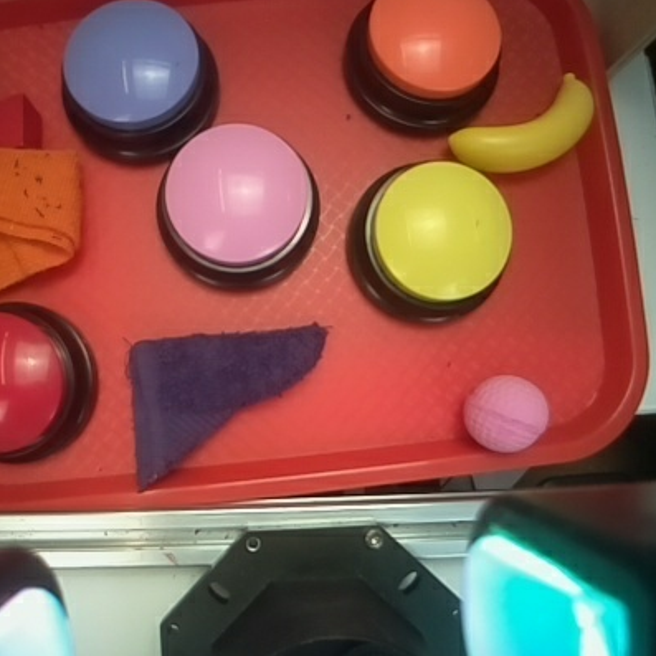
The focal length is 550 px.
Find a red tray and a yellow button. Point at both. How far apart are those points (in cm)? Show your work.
Red tray: at (375, 415), depth ~ 30.5 cm
Yellow button: at (442, 230), depth ~ 26.4 cm
Difference across the image ~ 9.6 cm
Depth difference = 30.5 - 26.4 = 4.1 cm
Straight-line distance = sqrt(difference across the image**2 + depth difference**2) = sqrt(9.6**2 + 4.1**2) = 10.4 cm
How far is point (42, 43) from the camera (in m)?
0.306
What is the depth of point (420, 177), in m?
0.267
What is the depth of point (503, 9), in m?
0.316
